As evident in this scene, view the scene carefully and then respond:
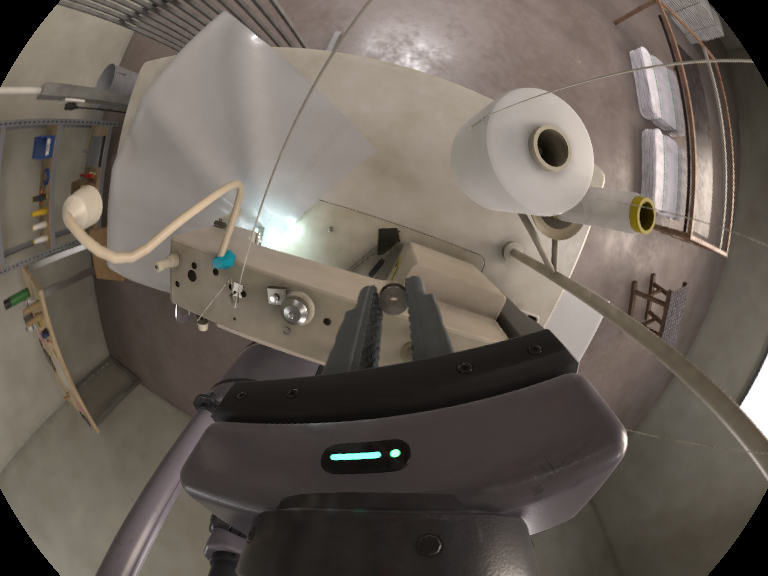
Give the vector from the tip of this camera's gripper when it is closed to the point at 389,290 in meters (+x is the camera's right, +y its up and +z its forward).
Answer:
(-0.003, 0.004, -0.011)

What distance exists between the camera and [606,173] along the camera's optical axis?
1002 millimetres

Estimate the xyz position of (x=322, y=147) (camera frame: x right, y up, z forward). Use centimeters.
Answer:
(-10.5, 24.0, 39.4)

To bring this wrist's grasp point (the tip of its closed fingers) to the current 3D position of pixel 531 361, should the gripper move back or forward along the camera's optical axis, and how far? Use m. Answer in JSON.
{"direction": "back", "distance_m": 0.126}

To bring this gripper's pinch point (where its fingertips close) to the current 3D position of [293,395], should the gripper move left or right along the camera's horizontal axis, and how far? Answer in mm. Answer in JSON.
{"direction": "left", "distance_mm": 34}

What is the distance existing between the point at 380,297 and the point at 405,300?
1.7 centimetres

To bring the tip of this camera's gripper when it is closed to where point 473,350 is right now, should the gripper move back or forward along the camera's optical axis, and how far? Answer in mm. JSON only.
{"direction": "back", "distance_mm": 114}

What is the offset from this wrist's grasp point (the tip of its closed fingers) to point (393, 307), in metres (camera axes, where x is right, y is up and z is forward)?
(0.000, -0.007, -0.007)

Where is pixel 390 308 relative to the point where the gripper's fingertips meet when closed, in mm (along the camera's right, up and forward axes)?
(-3, -8, -6)

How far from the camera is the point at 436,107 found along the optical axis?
0.363 meters

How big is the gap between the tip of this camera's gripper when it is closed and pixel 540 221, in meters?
0.218

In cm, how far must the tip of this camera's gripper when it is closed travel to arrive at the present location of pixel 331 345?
11.3

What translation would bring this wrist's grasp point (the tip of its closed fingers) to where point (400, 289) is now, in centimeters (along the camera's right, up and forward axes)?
(0.4, 0.5, -1.1)

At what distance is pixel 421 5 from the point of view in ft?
2.477

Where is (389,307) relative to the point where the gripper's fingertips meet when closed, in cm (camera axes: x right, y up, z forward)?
(-0.3, -0.7, -0.6)

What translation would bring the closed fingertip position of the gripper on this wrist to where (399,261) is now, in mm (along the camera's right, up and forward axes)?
(18, 48, 227)

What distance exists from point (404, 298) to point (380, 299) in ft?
0.053

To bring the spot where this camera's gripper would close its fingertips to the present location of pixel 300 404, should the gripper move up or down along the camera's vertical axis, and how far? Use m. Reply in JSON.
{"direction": "down", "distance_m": 0.027}

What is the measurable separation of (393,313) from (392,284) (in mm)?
20

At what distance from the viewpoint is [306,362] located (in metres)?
0.525
